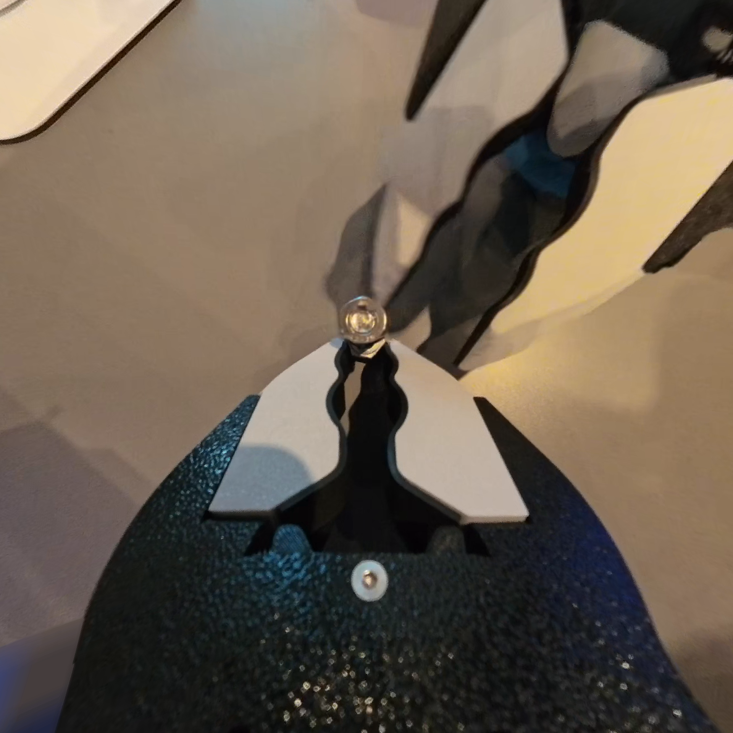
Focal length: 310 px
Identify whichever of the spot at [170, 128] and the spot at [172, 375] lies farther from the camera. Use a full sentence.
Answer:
When the spot at [170, 128] and the spot at [172, 375] are compared by camera distance, the farther is the spot at [170, 128].
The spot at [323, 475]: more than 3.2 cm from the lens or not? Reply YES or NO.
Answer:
YES
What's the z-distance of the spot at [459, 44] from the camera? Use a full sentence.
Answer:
Looking through the camera, the spot at [459, 44] is about 8.2 cm away.
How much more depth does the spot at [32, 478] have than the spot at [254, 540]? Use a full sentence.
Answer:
The extra depth of the spot at [32, 478] over the spot at [254, 540] is 7.8 cm.
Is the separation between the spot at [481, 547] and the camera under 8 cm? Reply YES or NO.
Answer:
YES
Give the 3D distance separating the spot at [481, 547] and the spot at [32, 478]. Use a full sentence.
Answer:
The Euclidean distance from the spot at [481, 547] to the spot at [32, 478] measures 18.8 cm.
